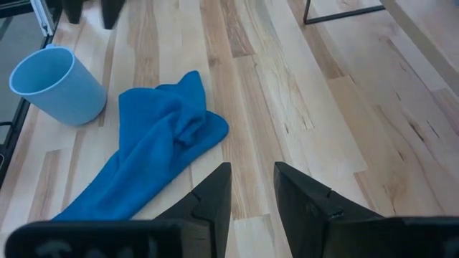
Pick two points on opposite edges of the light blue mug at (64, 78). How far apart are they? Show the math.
Real size ≈ 8.4 cm
Edges: (44, 110), (77, 59)
Apparent size = sqrt((77 - 44)^2 + (110 - 59)^2) = 61 px
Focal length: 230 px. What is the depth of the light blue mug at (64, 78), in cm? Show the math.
Distance = focal length * real size / apparent size = 230 * 8.4 / 61 = 31.7 cm
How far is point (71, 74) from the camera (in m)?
0.302
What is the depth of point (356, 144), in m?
0.305
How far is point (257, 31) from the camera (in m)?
0.436
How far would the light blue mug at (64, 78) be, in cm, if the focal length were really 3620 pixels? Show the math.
Distance = focal length * real size / apparent size = 3620 * 8.4 / 61 = 498.5 cm
